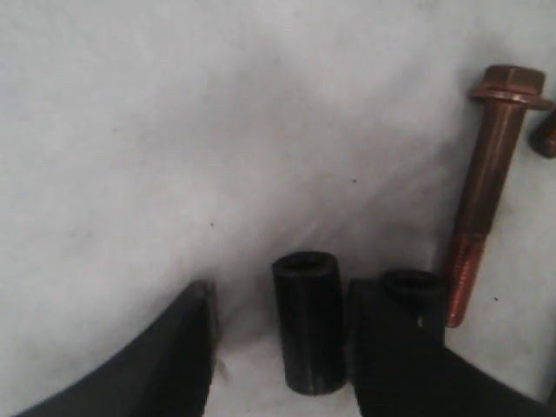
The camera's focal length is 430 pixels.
In camera coordinates, the sleeve at (308, 321) has a depth of 10.8 centimeters.
The depth of the spot at pixel (498, 359) is 13.9 centimeters.
The Euclidean distance from the spot at pixel (364, 328) to the sleeve at (308, 321) measures 1.6 centimeters.
In terms of distance to the camera, between the spot at pixel (102, 201) and the spot at pixel (364, 328) the larger belongs to the spot at pixel (102, 201).
The scene depth at the spot at pixel (520, 383) is 14.0 centimeters.
The distance between the lens and the spot at pixel (154, 283) is 12.4 centimeters.
The actual distance between the spot at pixel (433, 333) and the spot at pixel (520, 383) is close to 5.5 centimeters.
The z-distance from the camera to the spot at pixel (289, 315) is 11.0 centimeters.
